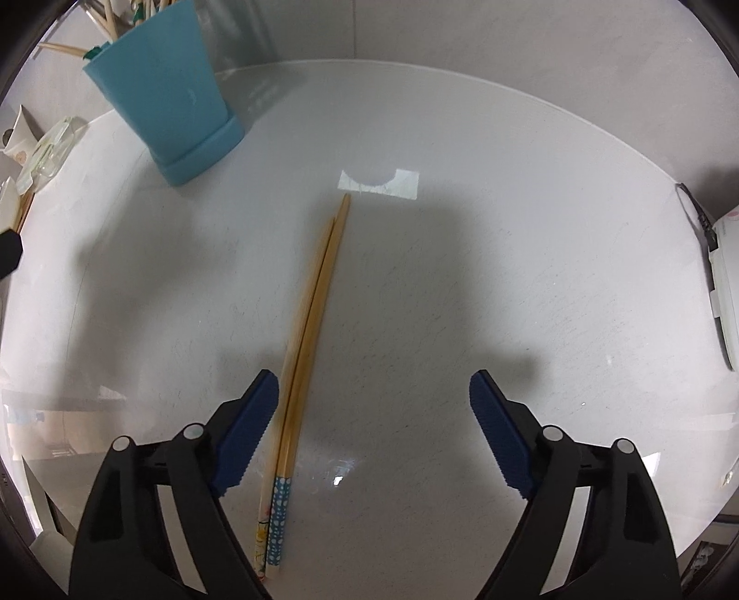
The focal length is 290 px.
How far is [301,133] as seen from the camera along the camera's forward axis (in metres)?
0.184

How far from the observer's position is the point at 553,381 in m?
0.140

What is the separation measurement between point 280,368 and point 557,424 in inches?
6.37

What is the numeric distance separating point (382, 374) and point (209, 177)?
18.6 centimetres

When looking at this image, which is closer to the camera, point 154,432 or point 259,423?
point 259,423

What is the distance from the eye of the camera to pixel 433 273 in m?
0.155

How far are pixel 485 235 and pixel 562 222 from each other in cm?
7.0

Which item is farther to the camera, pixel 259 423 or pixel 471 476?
pixel 471 476

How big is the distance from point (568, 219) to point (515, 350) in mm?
113

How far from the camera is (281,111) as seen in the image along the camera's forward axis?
19.2 centimetres

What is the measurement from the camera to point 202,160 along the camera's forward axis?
16.6 cm

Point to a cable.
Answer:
(701, 216)

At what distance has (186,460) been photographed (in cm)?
5.6

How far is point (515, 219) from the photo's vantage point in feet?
0.550

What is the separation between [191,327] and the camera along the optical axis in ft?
0.469

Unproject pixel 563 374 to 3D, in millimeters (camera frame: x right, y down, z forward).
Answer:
(113, 45, 141)

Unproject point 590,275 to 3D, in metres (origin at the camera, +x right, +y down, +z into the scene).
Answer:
(0.151, -0.018, 0.159)

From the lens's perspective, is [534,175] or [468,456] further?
[534,175]
